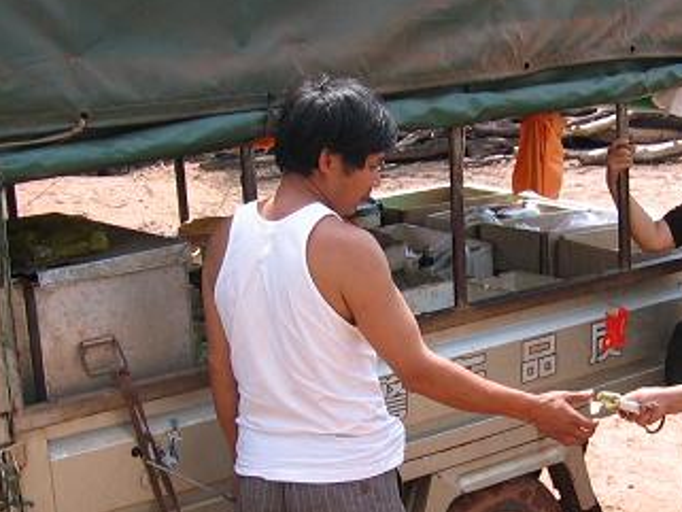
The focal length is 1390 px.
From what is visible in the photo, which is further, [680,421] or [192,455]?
[680,421]

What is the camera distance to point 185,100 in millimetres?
3657

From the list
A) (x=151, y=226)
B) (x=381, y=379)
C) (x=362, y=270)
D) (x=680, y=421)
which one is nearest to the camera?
(x=362, y=270)

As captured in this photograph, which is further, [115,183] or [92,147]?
[115,183]

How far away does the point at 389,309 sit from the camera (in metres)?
3.39

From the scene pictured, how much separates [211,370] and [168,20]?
0.91 m

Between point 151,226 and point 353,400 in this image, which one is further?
point 151,226

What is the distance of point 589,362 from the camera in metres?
4.69

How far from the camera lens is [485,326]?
174 inches

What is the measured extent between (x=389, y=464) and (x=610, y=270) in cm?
165

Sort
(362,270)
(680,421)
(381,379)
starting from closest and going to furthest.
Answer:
(362,270), (381,379), (680,421)

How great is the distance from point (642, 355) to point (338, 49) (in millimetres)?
1748

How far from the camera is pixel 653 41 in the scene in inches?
180

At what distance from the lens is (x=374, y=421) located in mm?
3545

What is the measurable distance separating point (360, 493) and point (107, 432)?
0.70 metres

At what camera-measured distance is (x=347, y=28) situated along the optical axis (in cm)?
390

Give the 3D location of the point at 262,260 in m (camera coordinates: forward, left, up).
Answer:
(3.43, 0.19, -0.01)

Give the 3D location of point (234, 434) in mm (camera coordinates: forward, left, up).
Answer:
(3693, 280, -474)

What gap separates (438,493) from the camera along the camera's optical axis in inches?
169

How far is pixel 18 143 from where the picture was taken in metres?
3.41

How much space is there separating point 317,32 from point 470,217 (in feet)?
5.50

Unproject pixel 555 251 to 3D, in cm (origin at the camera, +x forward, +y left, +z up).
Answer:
(512, -80, 2)

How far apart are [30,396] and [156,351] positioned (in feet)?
1.24
